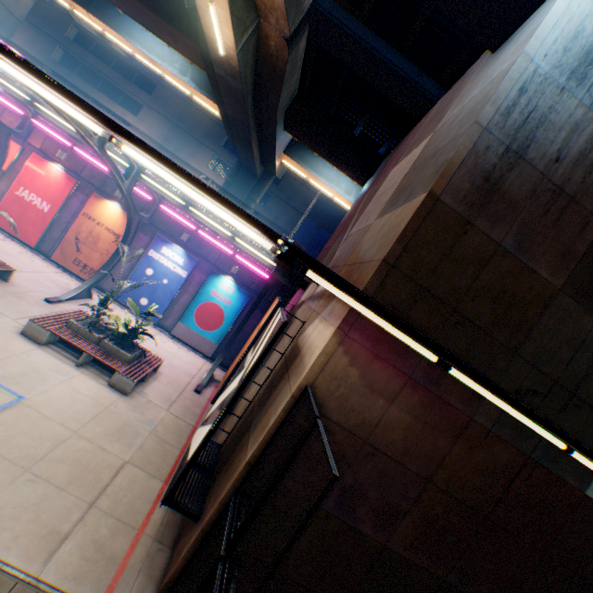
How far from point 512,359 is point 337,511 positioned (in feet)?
14.7

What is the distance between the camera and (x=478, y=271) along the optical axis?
18.3ft

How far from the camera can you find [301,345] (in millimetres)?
7188

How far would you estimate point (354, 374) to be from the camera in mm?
5539

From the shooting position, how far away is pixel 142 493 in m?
7.20

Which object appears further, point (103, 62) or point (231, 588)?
point (103, 62)

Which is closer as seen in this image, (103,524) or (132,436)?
(103,524)

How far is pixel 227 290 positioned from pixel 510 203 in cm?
1392

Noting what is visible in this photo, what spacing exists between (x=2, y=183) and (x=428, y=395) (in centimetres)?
2227

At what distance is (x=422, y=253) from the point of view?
548 cm

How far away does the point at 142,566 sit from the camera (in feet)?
19.0

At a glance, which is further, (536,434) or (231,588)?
(536,434)

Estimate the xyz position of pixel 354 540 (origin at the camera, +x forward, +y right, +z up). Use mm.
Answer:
(5762, 1125, -4744)

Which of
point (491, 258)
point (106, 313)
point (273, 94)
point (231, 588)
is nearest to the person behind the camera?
point (231, 588)

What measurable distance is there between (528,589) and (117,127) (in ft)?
35.4

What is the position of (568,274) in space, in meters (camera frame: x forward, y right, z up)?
(5.73, 5.26, 0.42)

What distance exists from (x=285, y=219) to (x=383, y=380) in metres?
33.9

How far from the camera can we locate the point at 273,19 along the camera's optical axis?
10.6 metres

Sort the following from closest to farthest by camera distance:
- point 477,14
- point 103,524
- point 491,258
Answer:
point 491,258 → point 103,524 → point 477,14

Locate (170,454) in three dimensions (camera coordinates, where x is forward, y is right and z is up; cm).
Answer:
(888, -379, -473)

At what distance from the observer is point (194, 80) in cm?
2055

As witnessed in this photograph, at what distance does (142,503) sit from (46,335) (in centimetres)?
647

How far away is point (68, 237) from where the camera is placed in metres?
16.1
